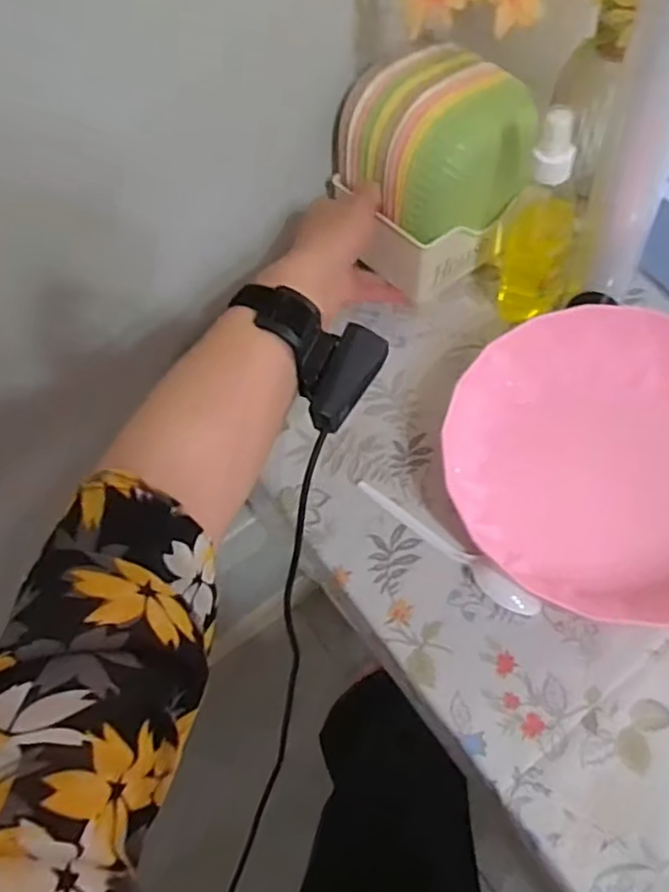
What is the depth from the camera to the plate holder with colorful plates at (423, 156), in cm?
54.4
